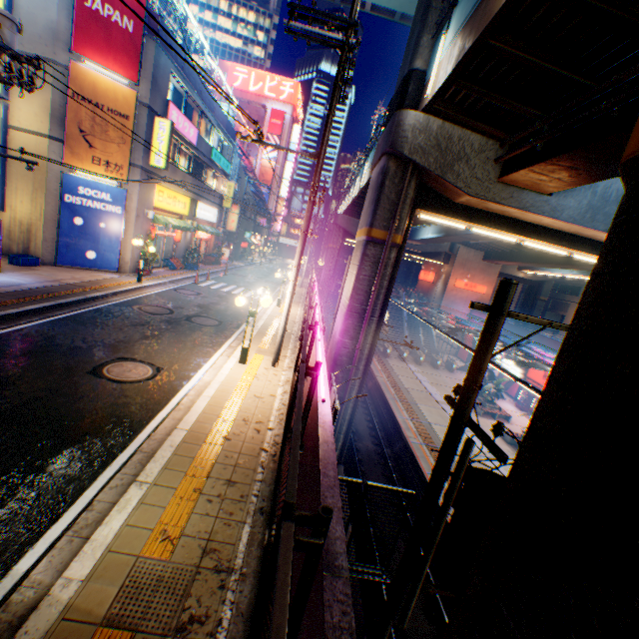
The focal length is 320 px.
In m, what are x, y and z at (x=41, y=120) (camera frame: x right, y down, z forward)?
(-12.21, -8.75, 14.03)

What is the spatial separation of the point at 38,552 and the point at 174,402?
3.58 meters

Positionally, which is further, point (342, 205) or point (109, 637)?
point (342, 205)

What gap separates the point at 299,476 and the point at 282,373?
222 inches

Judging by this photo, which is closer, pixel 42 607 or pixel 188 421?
pixel 42 607

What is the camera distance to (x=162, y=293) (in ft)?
54.2

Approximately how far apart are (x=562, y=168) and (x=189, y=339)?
1298 cm

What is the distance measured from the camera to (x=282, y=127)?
197ft

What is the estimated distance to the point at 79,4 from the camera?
1341 centimetres

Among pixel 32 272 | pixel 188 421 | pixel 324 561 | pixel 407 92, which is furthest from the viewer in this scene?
pixel 32 272

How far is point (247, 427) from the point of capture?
6438mm

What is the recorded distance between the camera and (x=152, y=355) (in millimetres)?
9070

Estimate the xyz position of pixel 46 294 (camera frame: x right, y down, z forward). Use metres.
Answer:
(-9.74, -0.91, 11.39)

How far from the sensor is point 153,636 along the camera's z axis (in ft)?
9.61

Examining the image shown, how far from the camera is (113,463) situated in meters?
5.01

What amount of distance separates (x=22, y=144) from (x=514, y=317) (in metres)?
20.2

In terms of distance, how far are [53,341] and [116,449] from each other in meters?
5.08

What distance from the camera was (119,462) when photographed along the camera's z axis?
5062 millimetres

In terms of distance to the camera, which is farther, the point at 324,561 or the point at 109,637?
the point at 324,561

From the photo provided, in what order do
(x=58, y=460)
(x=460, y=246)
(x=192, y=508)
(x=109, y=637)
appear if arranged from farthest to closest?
(x=460, y=246), (x=58, y=460), (x=192, y=508), (x=109, y=637)

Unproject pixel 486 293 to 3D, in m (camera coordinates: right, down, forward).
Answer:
(23.47, -3.71, 44.84)

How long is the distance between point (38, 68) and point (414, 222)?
23060 millimetres

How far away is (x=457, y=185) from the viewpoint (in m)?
11.9
